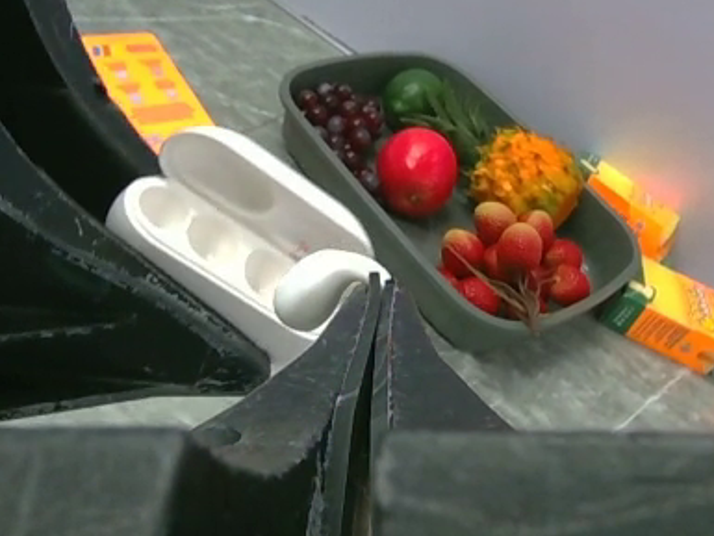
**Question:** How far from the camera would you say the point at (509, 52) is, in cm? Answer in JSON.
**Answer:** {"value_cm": 78.4}

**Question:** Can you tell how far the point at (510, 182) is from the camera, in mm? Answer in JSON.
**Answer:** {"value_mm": 679}

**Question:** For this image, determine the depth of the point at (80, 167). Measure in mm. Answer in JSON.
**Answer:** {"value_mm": 200}

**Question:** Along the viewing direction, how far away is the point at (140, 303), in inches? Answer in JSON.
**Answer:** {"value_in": 7.1}

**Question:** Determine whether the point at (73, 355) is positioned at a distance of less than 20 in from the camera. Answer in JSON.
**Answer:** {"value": true}

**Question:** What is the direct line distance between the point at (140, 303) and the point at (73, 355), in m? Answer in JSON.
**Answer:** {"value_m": 0.026}

